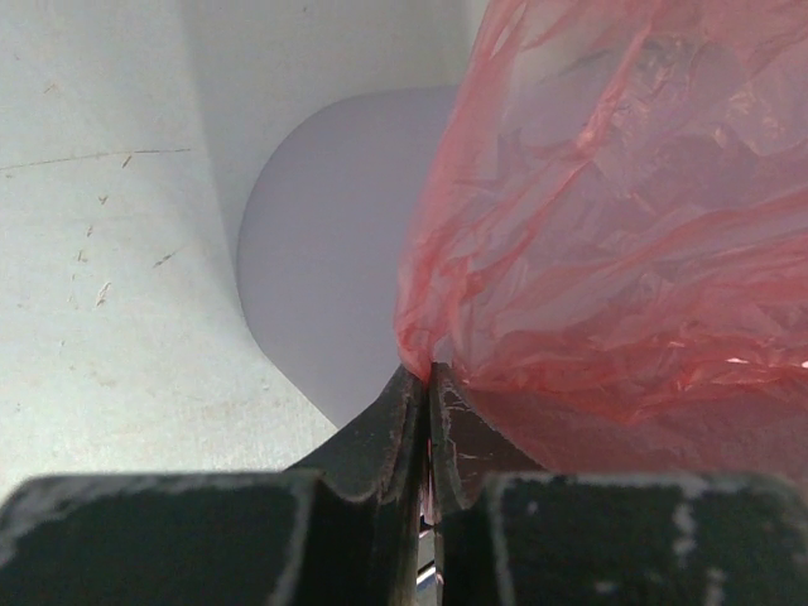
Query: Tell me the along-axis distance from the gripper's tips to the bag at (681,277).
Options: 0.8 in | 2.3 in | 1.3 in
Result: 1.3 in
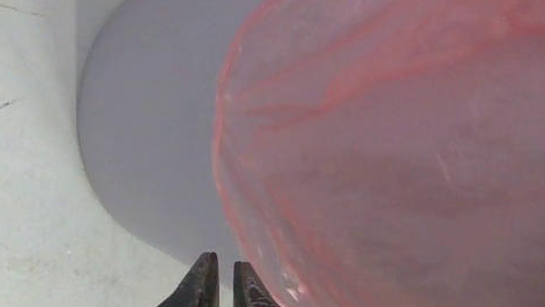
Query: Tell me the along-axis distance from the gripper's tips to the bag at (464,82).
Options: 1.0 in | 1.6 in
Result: 1.0 in
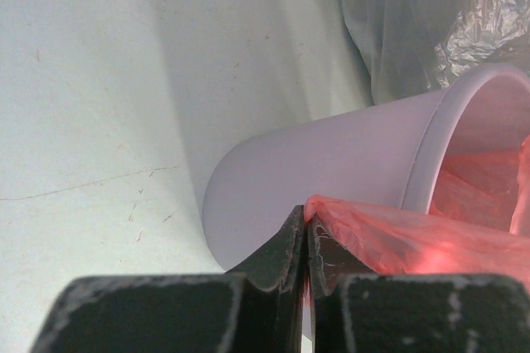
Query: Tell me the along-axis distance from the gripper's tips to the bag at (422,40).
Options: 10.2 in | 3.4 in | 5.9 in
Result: 10.2 in
